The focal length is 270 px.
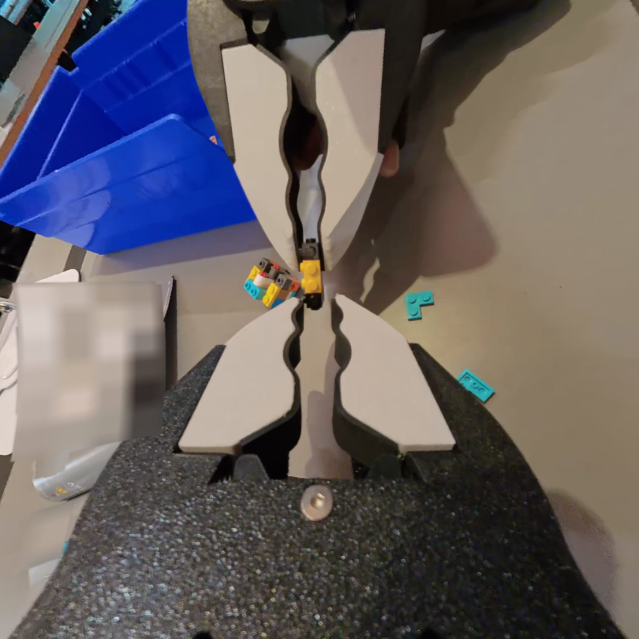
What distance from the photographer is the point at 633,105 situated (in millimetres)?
151

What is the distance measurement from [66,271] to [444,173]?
473 mm

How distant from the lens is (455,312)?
0.510 feet

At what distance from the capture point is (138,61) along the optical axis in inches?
11.83

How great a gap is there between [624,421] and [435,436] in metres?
0.114

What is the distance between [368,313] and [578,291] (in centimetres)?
11.3

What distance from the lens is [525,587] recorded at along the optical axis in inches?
1.58

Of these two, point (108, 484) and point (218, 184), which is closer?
point (108, 484)

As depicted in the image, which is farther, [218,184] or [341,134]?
[218,184]

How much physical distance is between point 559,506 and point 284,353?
0.135 m

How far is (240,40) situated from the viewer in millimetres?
107

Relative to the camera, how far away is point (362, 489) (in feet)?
0.170

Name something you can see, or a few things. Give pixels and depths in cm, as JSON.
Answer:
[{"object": "teal corner plate", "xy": [419, 304], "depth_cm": 16.3}, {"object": "grey table", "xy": [535, 242], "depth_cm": 15.0}, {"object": "colourful lego build", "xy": [271, 285], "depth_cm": 18.8}]

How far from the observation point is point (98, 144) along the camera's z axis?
348mm

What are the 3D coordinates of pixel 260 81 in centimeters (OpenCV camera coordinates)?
(-2.4, -9.7, 11.0)

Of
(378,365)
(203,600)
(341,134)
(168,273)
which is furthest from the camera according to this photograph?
(168,273)

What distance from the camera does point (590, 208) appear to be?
0.472 ft

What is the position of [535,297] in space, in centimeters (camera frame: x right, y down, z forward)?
(11.4, -1.2, 14.2)
